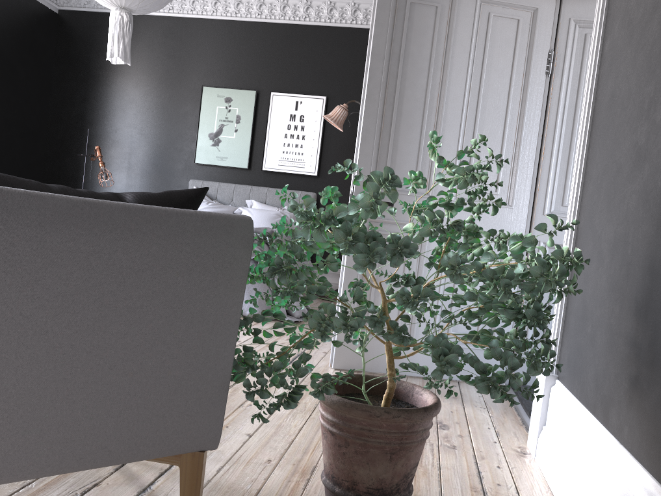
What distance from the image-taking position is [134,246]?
1.09 metres

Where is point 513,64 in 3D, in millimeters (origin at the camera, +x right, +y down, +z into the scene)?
(1071, -1078, 3403)

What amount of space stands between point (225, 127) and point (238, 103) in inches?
14.6

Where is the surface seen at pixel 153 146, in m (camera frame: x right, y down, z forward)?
(-2.50, -1.43, 8.15)

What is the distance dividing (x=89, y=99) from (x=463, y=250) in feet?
26.7

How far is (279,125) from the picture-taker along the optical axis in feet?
25.6

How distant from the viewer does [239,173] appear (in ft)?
26.1

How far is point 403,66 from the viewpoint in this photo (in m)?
3.34

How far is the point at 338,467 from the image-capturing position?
5.26 feet

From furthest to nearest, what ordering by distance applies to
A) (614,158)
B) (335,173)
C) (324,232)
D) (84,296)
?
(335,173), (614,158), (324,232), (84,296)

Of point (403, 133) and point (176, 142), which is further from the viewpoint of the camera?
point (176, 142)

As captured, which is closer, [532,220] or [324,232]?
[324,232]

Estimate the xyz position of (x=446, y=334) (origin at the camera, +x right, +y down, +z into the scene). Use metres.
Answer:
(0.28, 0.21, 1.40)

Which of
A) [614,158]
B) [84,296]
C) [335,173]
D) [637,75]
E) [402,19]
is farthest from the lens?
[335,173]

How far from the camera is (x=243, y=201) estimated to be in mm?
7758

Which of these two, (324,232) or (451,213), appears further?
(451,213)

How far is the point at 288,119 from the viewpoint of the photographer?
7.78 m

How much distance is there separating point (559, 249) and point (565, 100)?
258cm

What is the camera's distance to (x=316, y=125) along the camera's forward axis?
304 inches

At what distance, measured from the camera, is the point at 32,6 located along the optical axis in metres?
7.86

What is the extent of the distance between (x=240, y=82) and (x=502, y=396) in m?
7.30

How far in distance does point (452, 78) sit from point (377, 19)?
0.54 m

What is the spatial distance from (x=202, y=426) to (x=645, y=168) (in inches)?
53.3
